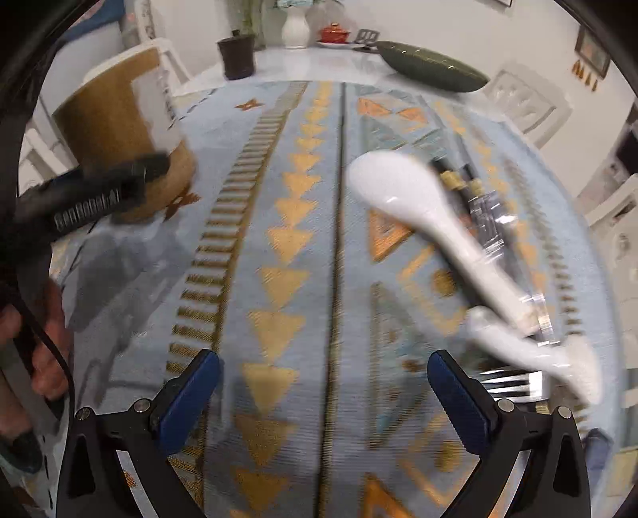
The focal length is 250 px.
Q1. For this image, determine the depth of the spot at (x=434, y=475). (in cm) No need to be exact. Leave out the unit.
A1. 8

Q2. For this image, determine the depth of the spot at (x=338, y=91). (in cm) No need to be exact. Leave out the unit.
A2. 29

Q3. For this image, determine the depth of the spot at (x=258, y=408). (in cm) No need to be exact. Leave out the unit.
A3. 10

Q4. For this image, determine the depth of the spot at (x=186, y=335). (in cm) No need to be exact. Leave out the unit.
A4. 12

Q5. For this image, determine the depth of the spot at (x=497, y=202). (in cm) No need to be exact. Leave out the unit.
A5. 17

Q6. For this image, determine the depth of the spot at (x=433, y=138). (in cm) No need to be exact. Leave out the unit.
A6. 21

